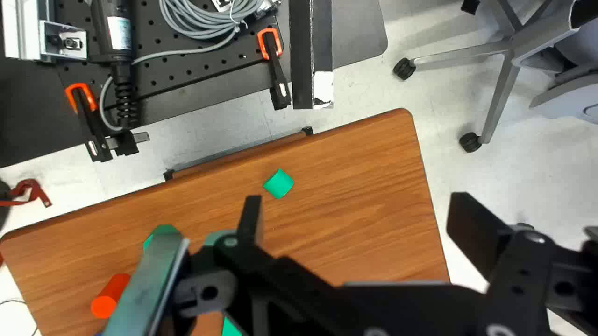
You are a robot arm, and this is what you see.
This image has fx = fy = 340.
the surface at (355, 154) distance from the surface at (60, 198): 112.2 cm
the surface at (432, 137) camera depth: 123.6 cm
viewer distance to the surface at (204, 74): 47.9 cm
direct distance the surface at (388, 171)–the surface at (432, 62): 84.0 cm
